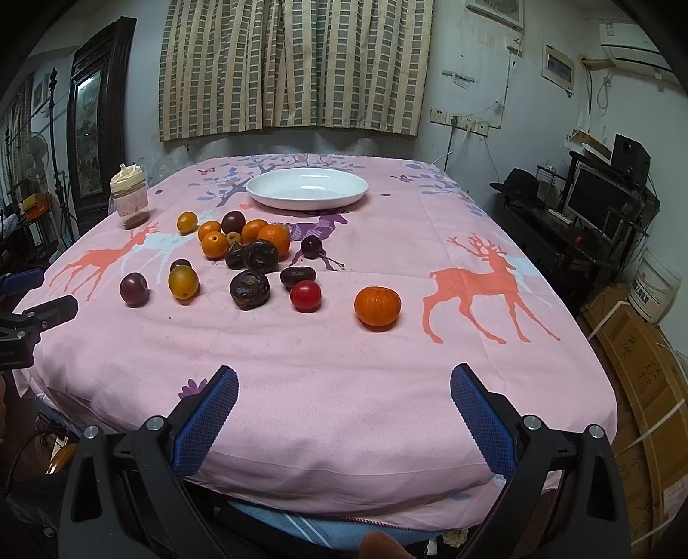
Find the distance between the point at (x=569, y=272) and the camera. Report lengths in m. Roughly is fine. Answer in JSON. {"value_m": 0.77}
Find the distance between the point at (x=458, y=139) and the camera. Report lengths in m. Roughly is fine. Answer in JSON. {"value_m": 1.15}
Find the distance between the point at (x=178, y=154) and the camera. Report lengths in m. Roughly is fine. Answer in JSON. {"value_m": 1.20}
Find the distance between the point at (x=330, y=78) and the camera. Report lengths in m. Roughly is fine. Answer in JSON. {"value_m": 0.92}
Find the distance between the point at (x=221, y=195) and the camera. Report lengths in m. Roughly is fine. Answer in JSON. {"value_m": 0.53}
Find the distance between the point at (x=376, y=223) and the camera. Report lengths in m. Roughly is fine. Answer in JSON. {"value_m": 0.44}
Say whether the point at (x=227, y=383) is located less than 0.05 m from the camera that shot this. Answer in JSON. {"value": false}
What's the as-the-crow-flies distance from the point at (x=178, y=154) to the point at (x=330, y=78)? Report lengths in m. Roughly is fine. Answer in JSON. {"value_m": 0.99}
